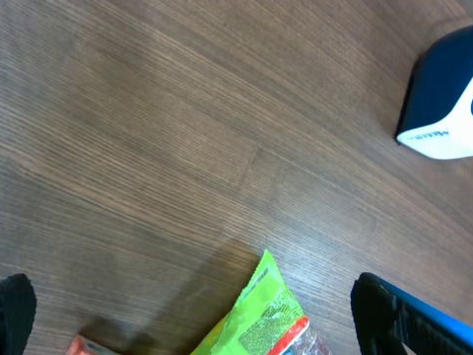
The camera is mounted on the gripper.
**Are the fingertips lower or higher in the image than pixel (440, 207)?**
lower

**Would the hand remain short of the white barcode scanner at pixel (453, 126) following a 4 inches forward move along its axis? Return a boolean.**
true

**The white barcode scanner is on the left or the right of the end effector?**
right

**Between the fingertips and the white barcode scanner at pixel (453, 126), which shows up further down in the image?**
the fingertips

